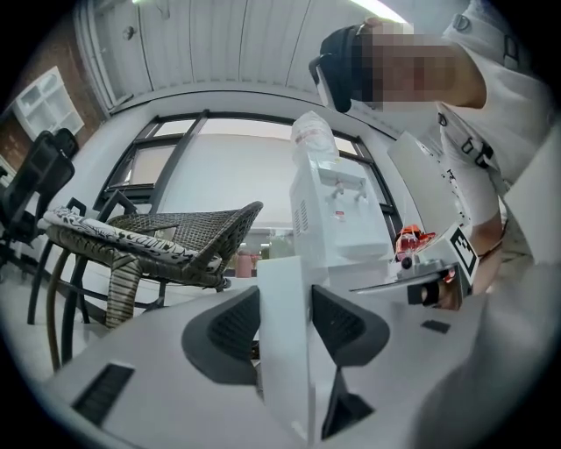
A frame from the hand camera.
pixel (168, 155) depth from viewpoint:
45.3in
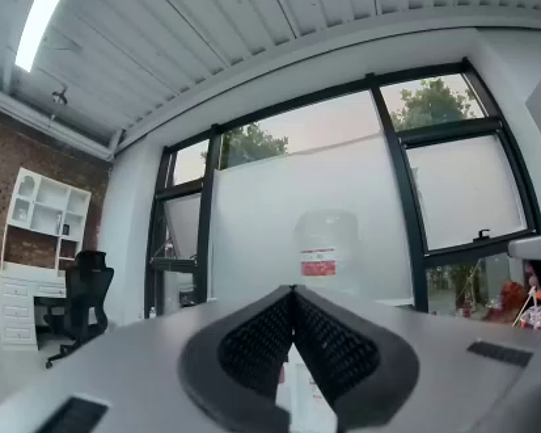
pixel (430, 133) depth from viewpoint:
40.3in
